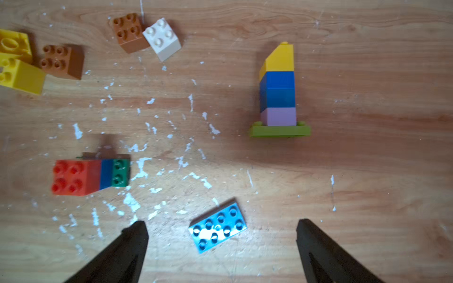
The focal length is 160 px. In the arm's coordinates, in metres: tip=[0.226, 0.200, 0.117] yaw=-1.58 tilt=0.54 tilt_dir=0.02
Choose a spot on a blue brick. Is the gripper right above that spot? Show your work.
Blue brick: at (107, 162)
Going straight down, the gripper lands at: (223, 187)
Gap right in the picture ≈ -0.134 m
Gap up in the picture ≈ 0.030 m
Picture right, in the arm's axes = (cos(yaw), sin(yaw)) = (cos(-1.58), sin(-1.58)) = (-0.009, -1.000)
Picture up, in the arm's axes = (-sin(yaw), cos(yaw)) = (1.000, -0.009)
Move = gap right × picture right + gap up × picture up = -0.134 × (-0.009, -1.000) + 0.030 × (1.000, -0.009) = (0.031, 0.134) m
Target = tip + move = (0.226, 0.200) + (0.031, 0.134) = (0.257, 0.334) m
Length of the move = √(0.031² + 0.134²) = 0.138 m
Lined up (within 0.02 m)? 0.138 ≥ 0.02, so no
